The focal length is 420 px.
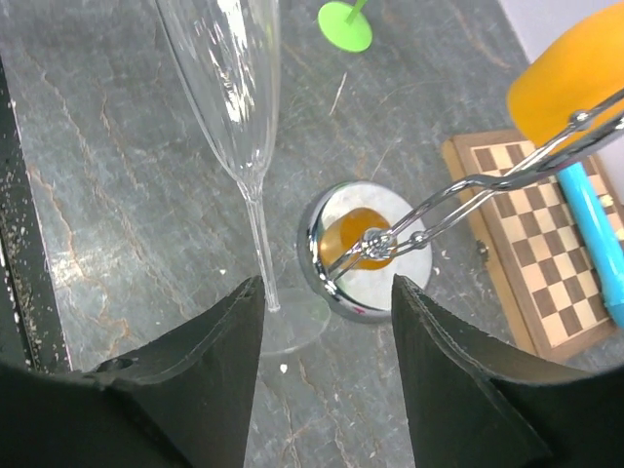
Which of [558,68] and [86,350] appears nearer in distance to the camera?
[558,68]

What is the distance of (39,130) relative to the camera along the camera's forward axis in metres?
0.350

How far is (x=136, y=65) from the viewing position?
401mm

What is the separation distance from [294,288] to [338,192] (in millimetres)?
104

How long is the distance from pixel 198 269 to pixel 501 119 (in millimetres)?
477

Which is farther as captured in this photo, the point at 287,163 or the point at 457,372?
the point at 287,163

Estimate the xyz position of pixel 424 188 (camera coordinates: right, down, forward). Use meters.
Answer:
(0.133, -0.053, 0.491)

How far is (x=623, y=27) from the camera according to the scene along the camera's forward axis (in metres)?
0.249

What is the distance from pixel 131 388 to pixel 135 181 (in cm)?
34.7

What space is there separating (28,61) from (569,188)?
0.608m

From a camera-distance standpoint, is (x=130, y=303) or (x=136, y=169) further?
(x=136, y=169)

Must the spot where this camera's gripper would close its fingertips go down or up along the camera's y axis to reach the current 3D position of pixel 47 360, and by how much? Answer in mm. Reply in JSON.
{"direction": "down", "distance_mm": 71}

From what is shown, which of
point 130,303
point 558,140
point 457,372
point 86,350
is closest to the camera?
point 457,372

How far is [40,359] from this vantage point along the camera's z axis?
0.302 m

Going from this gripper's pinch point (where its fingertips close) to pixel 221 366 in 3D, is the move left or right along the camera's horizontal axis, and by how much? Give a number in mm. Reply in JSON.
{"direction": "left", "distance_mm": 25}

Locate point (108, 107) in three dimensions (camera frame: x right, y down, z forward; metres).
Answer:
(-0.179, -0.111, 0.378)

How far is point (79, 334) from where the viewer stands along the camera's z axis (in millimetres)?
314

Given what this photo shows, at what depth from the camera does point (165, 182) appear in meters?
0.375

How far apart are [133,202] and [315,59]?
0.268m

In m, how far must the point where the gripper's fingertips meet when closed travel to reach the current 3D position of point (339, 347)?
0.255

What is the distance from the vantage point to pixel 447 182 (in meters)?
0.509

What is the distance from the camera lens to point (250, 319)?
11.7 cm

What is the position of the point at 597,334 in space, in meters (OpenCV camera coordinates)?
(0.347, 0.123, 0.491)

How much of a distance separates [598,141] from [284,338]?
276mm

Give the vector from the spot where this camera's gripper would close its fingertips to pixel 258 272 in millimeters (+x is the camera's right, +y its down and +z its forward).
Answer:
(-53, 17, 233)

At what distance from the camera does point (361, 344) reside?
0.397 meters

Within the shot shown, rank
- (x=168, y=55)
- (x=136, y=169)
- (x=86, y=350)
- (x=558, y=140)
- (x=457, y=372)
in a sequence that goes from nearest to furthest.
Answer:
(x=457, y=372) < (x=558, y=140) < (x=86, y=350) < (x=136, y=169) < (x=168, y=55)
